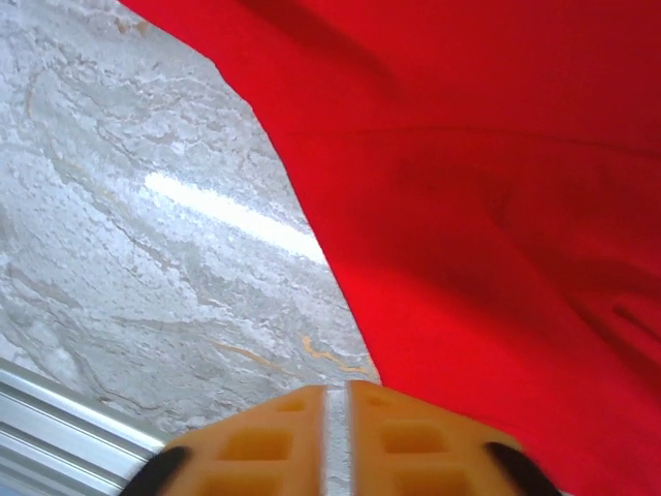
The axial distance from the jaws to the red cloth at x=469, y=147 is 53 mm.
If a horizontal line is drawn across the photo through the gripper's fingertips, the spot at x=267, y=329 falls above it.
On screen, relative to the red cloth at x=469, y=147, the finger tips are lower.
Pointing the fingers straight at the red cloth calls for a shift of 40 mm to the right and 48 mm up.
